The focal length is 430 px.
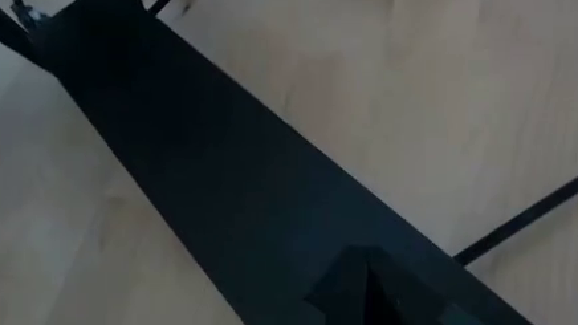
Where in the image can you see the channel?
(228, 179)

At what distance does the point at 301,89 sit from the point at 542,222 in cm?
12.6

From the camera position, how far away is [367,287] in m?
0.08

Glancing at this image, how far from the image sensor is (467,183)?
0.16 metres

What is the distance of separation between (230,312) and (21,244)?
0.443 ft

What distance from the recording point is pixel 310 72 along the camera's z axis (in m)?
0.22

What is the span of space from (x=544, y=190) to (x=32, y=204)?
0.26 m

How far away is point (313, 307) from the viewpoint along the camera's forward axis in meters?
0.07

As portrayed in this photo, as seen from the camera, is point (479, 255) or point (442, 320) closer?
point (442, 320)

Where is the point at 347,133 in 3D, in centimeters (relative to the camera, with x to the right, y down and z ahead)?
(2.7, -1.3, 19.5)

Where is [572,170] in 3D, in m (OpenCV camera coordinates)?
(0.103, 0.003, 0.148)

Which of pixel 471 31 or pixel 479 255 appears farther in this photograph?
pixel 471 31

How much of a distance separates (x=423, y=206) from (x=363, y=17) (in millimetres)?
117

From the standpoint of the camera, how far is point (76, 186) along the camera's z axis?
0.24 meters

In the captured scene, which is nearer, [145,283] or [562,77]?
[562,77]

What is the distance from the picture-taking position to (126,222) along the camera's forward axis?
0.707ft

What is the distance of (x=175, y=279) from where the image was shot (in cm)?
18.8

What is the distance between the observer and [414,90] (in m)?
0.19
